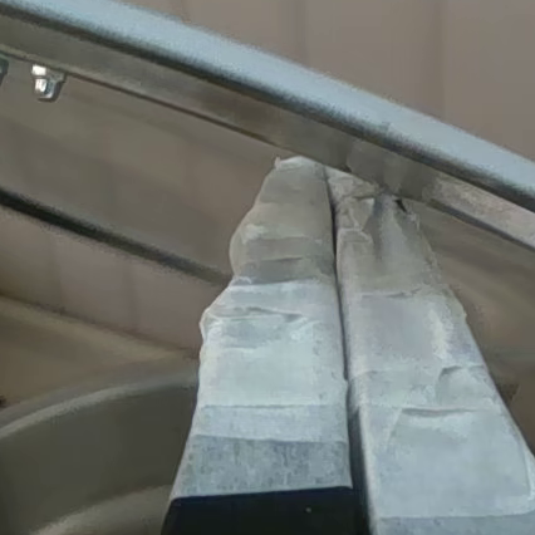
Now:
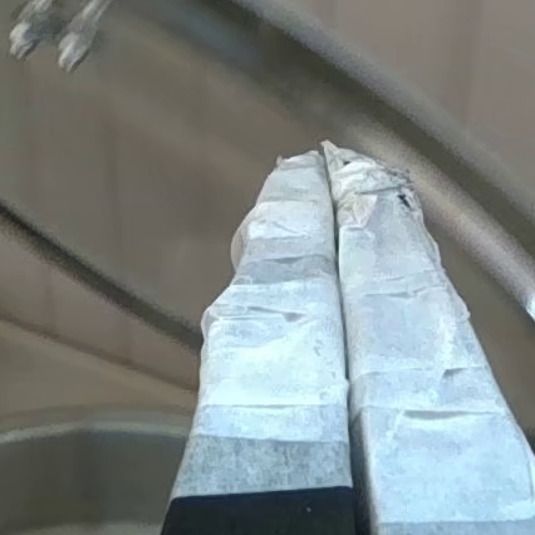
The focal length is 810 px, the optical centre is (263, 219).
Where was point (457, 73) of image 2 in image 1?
out of view
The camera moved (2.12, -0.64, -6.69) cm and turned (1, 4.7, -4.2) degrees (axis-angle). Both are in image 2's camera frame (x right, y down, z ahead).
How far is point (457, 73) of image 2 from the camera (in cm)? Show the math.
Same point in image 1: out of view, so can't triangulate
Estimated depth ≈ 41.3 cm
